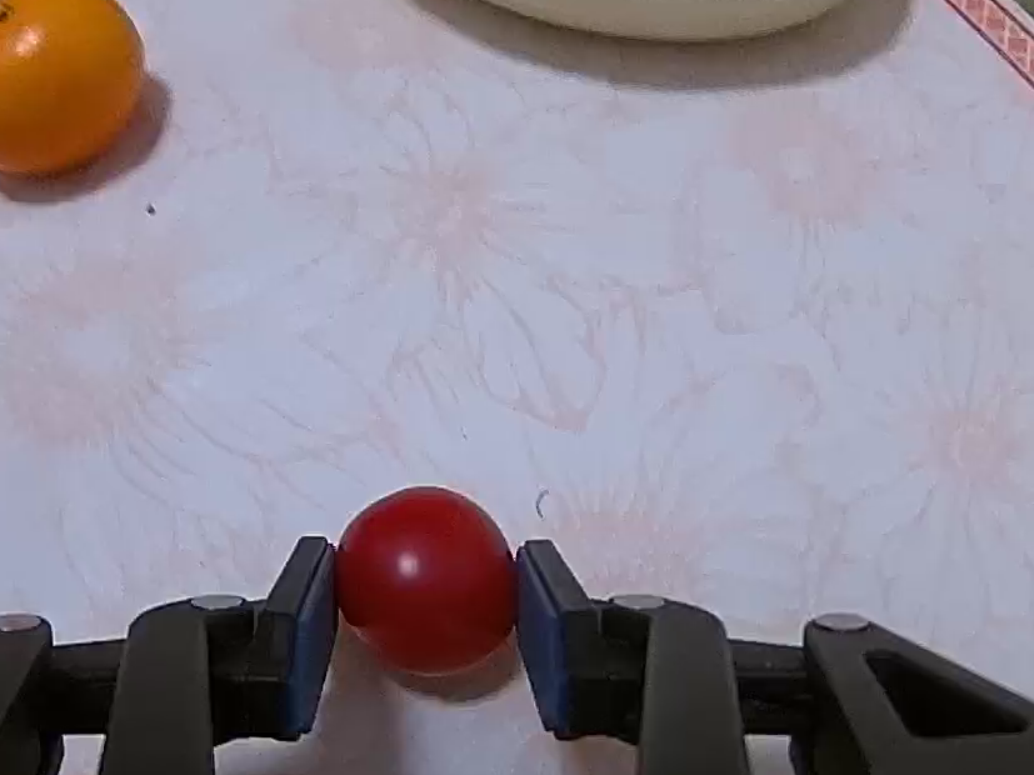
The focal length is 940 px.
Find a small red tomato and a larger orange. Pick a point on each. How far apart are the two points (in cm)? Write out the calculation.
Small red tomato: at (423, 566), depth ≈ 13.5 cm
Larger orange: at (41, 75), depth ≈ 22.1 cm
Gap across the image ≈ 14.1 cm
Depth gap = 22.1 - 13.5 = 8.6 cm
Total distance = √(gap across the image² + depth gap²) = √(14.1² + 8.6²) = 16.5 cm
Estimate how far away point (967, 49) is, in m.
0.270
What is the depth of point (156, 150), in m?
0.253
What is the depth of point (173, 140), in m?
0.256
